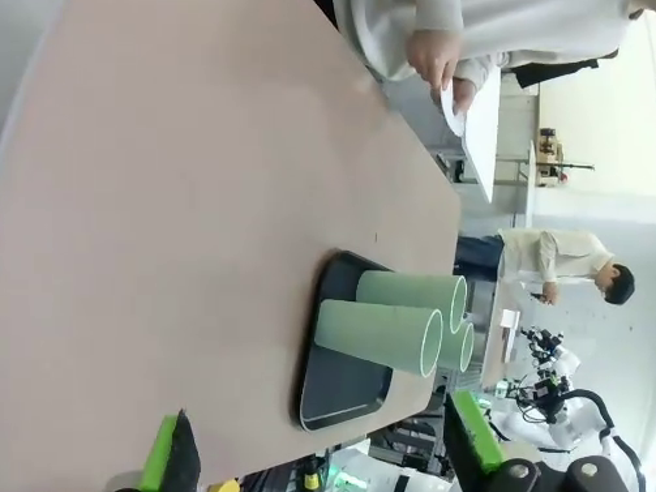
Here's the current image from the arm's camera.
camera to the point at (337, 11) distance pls The point at (337, 11) is at a depth of 78.3 cm.
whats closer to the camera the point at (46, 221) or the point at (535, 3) Comparing how far the point at (46, 221) and the point at (535, 3) are from the camera, the nearer is the point at (46, 221).
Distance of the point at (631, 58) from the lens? In camera coordinates, the point at (631, 58) has a depth of 422.5 cm.
